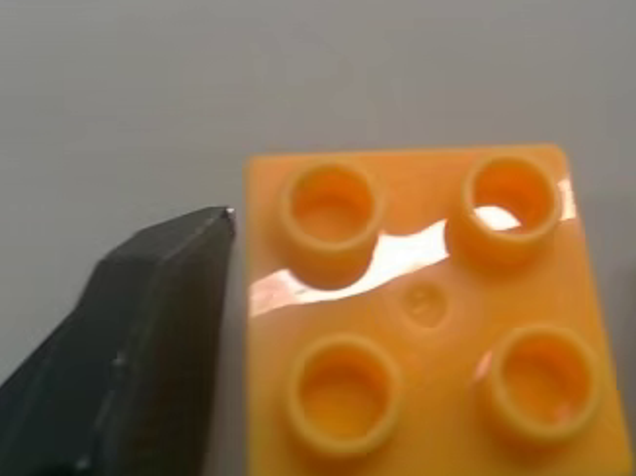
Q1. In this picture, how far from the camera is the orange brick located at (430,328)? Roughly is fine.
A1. Approx. 8 cm

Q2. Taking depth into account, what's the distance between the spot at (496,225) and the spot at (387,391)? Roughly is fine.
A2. Approx. 2 cm

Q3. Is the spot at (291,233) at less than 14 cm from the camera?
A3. Yes

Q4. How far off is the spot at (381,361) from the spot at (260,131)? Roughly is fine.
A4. Approx. 5 cm

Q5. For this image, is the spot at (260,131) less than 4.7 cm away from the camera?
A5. No

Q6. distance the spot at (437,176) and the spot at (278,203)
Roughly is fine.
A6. Approx. 2 cm

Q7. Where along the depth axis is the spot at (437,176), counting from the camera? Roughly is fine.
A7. Approx. 9 cm

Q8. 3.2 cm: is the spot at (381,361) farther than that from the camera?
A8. Yes

